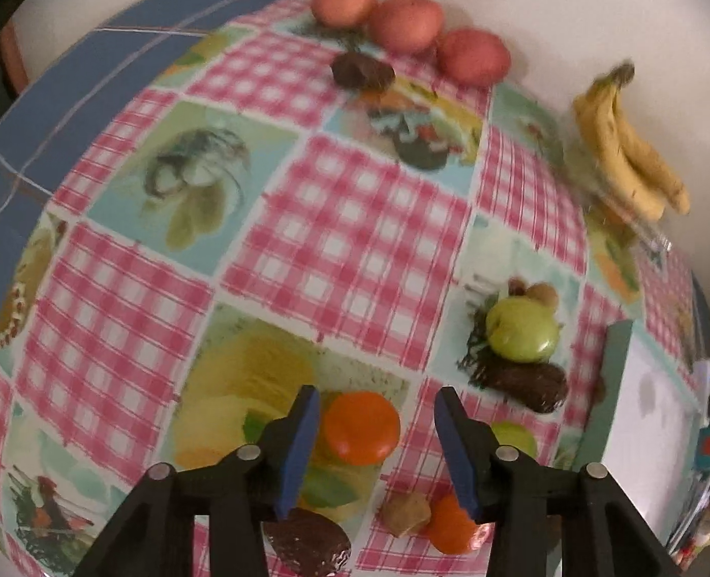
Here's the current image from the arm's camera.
Find the distance between the spot at (x=633, y=352) and the camera.
A: 10.4 centimetres
B: 42.9 centimetres
C: 87.1 centimetres
D: 21.1 centimetres
Answer: D
Find the distance between the spot at (x=410, y=161) and the camera.
A: 58.0 centimetres
B: 34.7 centimetres
C: 20.7 centimetres
Answer: C
Find the distance between the spot at (x=322, y=351) and the camera.
A: 7.3 centimetres
B: 3.4 centimetres
C: 15.9 centimetres
D: 34.7 centimetres
Answer: C
Find the distance between the spot at (x=186, y=158) and the camera.
A: 26.8 centimetres
B: 17.4 centimetres
Answer: B
Find the distance between the spot at (x=180, y=436) and the camera.
A: 25.7 centimetres
B: 102.5 centimetres
C: 12.9 centimetres
D: 51.4 centimetres
Answer: C
Find the distance between the spot at (x=421, y=520) and the camera.
A: 1.2 centimetres
B: 12.1 centimetres
C: 5.6 centimetres
D: 2.6 centimetres
Answer: B
Calculate the distance from the spot at (x=421, y=520) to the spot at (x=410, y=161).
A: 31.3 centimetres
B: 22.3 centimetres
Answer: B
If I'm looking through this camera, how far away is the spot at (x=389, y=125)?
A: 5.7 centimetres
B: 11.1 centimetres
C: 21.3 centimetres
D: 41.1 centimetres
Answer: C
